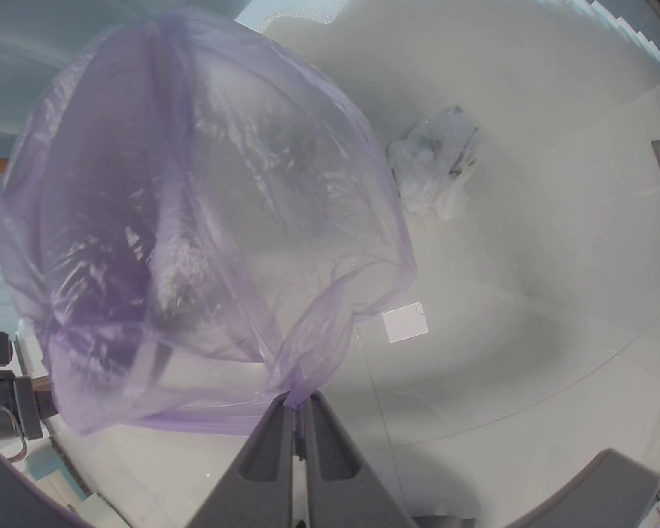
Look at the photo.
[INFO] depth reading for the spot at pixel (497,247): 23.9 centimeters
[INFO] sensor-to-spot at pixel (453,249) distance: 24.9 centimeters
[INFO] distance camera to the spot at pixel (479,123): 24.0 centimeters
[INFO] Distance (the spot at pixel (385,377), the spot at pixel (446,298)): 12.4 centimeters
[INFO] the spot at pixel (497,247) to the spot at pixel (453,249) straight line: 5.8 centimeters
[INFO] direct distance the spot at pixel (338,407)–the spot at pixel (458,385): 16.4 centimeters
